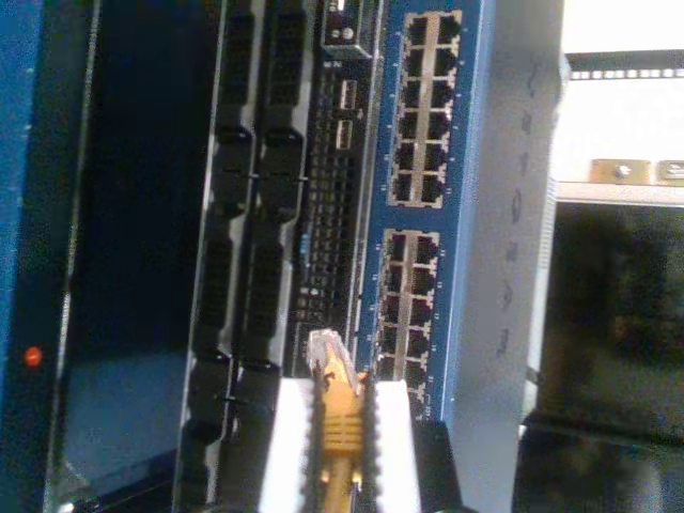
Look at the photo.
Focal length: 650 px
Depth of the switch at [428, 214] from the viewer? approx. 29 cm
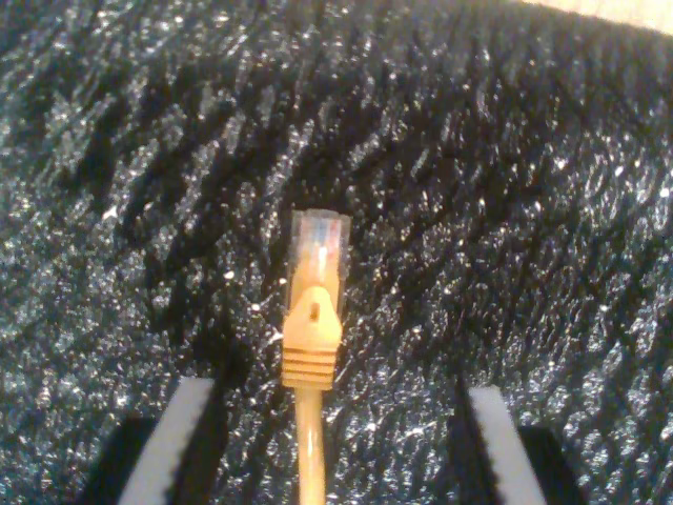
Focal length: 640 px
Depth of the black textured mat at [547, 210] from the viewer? approx. 14 cm
